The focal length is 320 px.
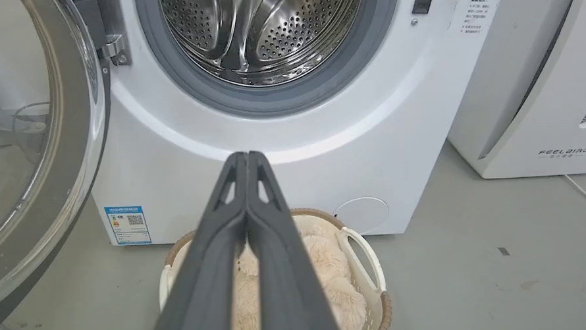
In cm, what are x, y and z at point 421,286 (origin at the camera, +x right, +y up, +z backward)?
(24.1, -23.1, -65.9)

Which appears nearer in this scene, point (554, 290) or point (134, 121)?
point (134, 121)

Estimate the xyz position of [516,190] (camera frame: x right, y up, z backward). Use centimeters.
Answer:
(58.0, -6.4, -90.3)

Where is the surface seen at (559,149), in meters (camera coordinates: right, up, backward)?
(0.668, 0.041, -0.864)

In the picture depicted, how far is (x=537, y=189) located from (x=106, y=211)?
104.2 cm

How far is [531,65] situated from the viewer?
2.414ft

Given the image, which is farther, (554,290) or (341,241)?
(554,290)

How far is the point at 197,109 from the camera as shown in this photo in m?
0.48

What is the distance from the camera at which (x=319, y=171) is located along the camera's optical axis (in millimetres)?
570

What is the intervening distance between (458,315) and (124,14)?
73.0 centimetres

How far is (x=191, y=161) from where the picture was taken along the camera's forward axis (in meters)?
0.52

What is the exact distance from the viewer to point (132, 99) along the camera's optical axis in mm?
448

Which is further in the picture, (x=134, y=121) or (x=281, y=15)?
(x=281, y=15)

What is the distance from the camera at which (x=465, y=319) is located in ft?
2.01

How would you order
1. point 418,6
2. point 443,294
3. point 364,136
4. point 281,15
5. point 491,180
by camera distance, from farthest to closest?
point 491,180 → point 281,15 → point 443,294 → point 364,136 → point 418,6

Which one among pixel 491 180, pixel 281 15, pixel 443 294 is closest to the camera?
pixel 443 294

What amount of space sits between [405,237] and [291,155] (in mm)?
365

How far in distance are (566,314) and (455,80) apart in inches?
19.55

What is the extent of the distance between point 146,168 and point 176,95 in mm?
141

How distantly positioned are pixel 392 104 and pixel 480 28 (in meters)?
0.15

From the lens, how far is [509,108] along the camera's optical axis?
80.7 centimetres

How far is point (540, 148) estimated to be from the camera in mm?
853

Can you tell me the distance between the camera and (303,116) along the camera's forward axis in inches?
20.32
